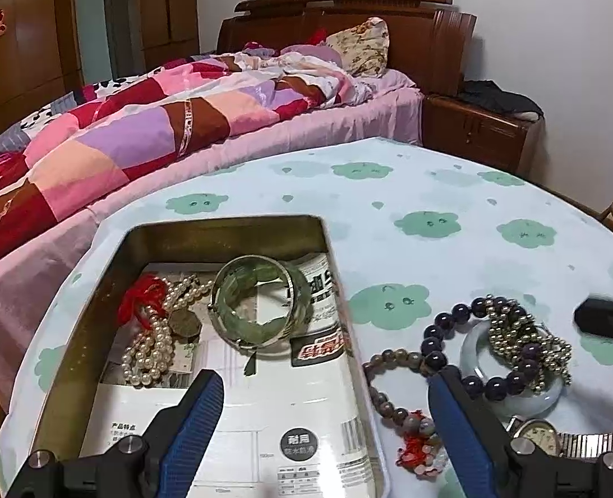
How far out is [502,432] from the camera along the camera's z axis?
69 millimetres

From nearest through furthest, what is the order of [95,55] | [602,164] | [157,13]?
[602,164]
[157,13]
[95,55]

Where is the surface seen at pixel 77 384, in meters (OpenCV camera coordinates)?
(-0.125, 0.069, 0.145)

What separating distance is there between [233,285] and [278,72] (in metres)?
1.372

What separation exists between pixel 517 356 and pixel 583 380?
0.062 m

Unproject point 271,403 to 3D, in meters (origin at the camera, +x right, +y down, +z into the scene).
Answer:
(-0.020, 0.083, 0.173)

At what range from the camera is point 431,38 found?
144.1 centimetres

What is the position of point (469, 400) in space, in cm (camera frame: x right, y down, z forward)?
(4.7, 4.3, 8.5)

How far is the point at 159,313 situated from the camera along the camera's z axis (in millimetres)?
211

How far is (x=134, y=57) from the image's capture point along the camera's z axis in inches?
103.82

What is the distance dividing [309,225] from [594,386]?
0.238 metres

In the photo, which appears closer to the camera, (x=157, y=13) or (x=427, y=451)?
(x=427, y=451)

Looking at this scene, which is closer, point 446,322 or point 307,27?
point 446,322

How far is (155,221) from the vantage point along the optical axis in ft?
1.061

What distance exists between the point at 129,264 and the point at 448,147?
1.609 metres

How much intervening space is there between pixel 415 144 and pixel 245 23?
177.2 cm

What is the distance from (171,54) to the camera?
2842 mm

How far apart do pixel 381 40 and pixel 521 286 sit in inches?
69.10

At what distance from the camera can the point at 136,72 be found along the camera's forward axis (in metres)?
2.717

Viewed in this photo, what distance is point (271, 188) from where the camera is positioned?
0.371 metres

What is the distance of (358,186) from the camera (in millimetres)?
371

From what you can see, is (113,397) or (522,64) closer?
(113,397)

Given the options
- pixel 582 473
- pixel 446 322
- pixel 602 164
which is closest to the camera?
pixel 582 473
